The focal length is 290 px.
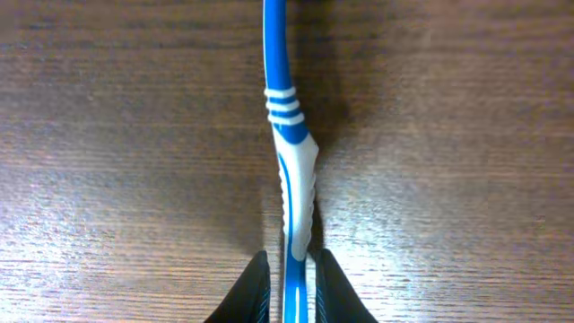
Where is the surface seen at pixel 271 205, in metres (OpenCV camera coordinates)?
(-0.004, 0.015, 0.095)

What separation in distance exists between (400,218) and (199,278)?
73mm

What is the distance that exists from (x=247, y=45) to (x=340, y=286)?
0.067 metres

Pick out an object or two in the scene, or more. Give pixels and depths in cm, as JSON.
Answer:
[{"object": "blue-and-white toothbrush", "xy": [289, 135], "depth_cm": 8.0}]

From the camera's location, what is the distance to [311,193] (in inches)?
3.48

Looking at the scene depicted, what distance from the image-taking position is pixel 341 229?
9.7 centimetres

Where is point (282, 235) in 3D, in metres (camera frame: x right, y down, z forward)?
(0.000, 0.025, 0.098)

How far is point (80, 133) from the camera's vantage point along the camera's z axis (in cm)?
9.0

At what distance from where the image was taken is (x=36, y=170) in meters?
0.094

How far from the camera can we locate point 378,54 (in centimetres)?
8.0

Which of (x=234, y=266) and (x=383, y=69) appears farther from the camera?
(x=234, y=266)

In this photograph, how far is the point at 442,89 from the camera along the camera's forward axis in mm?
82

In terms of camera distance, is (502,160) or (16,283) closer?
(502,160)

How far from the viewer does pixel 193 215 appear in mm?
97

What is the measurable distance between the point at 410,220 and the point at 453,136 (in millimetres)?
29

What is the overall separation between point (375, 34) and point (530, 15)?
40 mm

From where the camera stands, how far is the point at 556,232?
0.311ft
